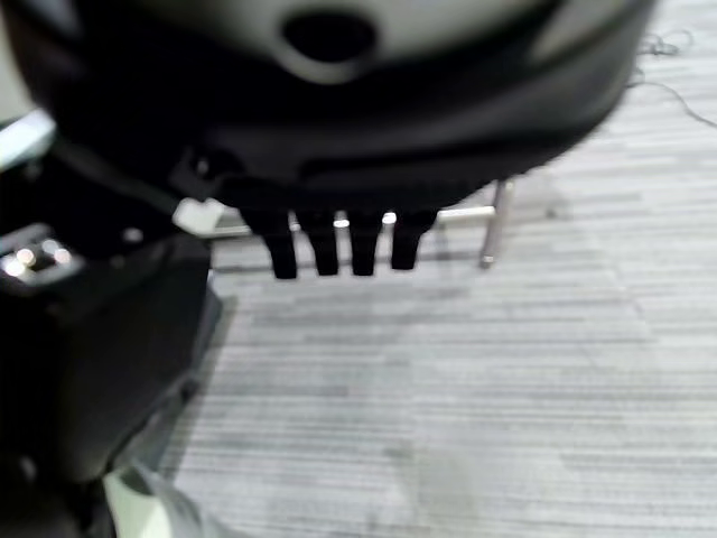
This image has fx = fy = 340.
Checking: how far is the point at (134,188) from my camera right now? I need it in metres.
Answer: The camera is 0.064 m from the point at (134,188).
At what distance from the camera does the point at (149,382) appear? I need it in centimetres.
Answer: 8.4 cm or so.
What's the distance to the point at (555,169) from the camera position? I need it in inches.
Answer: 35.4 in or so.
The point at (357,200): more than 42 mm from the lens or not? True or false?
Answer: True.
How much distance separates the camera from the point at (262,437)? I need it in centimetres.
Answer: It's 65.3 cm away.
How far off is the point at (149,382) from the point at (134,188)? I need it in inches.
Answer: About 1.9 in apart.
